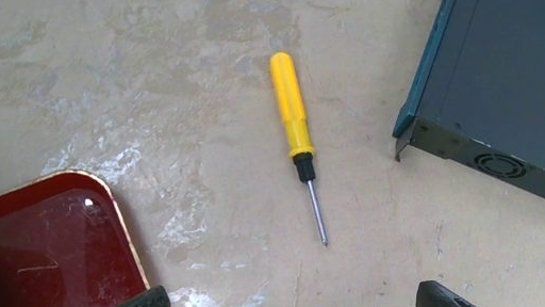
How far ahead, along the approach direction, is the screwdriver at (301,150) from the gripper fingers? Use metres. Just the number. 0.169
